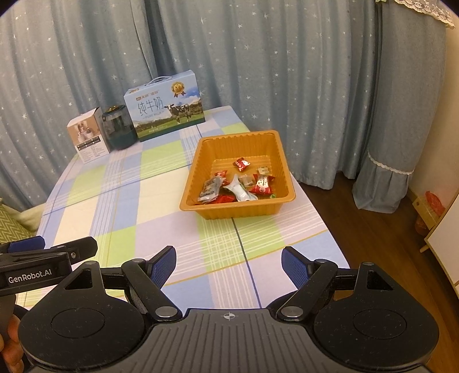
- If you cut the picture in two and binned the half without the small white box at [85, 128], which half, left or right, did you bin? Return JSON.
- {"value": "right"}
- Splitting the photo down the middle, which half would be safe to throw away if the small white box at [85, 128] is needed, right or left? Return JSON.
- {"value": "right"}
